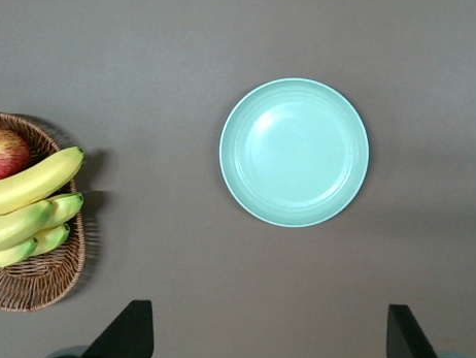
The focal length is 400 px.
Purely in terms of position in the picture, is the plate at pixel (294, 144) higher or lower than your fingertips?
higher
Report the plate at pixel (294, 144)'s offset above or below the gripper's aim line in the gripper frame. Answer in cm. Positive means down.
-7.0
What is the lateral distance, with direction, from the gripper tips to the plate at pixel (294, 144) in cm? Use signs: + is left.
-0.7
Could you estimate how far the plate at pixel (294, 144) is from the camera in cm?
55.0
